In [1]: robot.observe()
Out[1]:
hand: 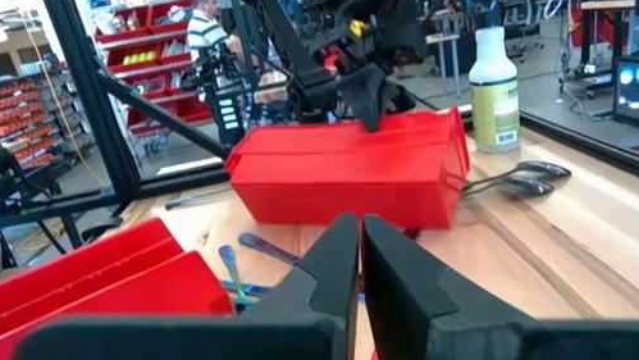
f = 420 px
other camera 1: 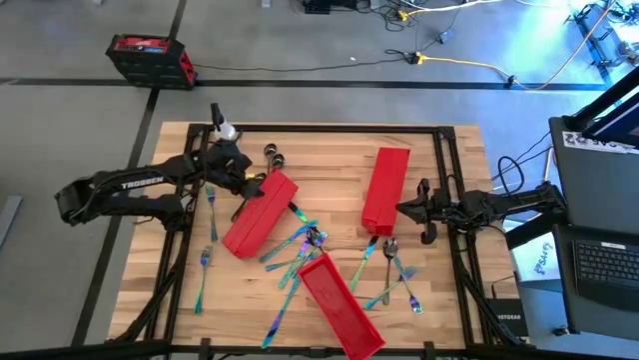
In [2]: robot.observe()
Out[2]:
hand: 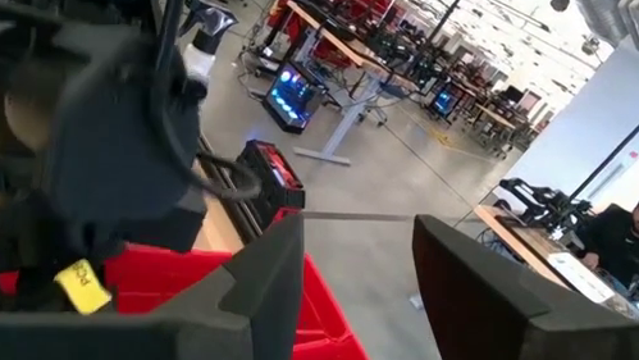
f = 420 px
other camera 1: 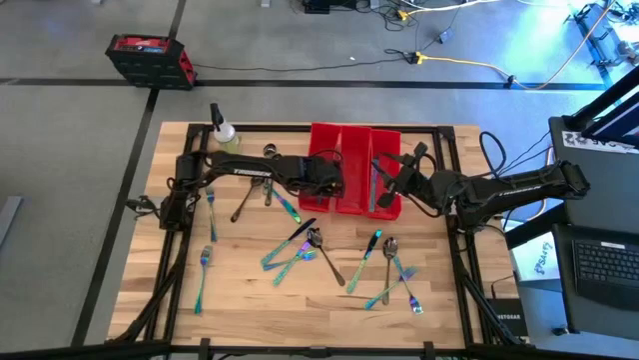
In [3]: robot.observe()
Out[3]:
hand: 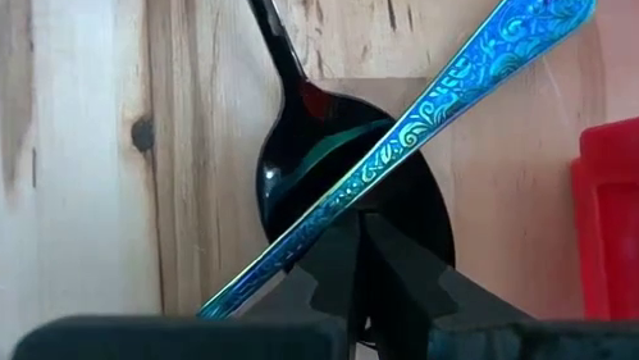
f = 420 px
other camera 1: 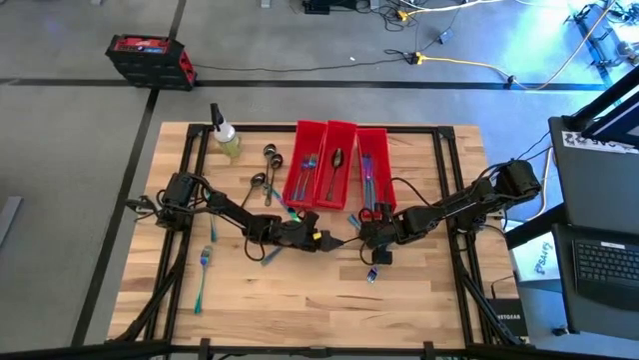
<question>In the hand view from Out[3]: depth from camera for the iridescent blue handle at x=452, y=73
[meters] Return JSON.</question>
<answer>{"value_m": 0.10}</answer>
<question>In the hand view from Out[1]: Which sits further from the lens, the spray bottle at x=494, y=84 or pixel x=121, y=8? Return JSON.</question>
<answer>{"value": "pixel x=121, y=8"}</answer>
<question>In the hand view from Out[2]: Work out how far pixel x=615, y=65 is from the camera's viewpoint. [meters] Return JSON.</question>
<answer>{"value_m": 4.10}</answer>
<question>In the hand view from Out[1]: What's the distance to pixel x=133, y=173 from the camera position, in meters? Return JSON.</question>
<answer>{"value_m": 0.76}</answer>
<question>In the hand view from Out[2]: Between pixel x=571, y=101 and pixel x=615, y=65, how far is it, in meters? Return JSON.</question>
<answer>{"value_m": 0.51}</answer>
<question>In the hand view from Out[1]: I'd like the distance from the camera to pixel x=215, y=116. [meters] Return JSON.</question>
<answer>{"value_m": 2.26}</answer>
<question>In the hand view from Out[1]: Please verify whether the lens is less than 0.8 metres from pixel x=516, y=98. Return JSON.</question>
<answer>{"value": true}</answer>
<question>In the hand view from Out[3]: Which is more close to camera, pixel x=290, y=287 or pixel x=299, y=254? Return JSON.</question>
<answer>{"value": "pixel x=290, y=287"}</answer>
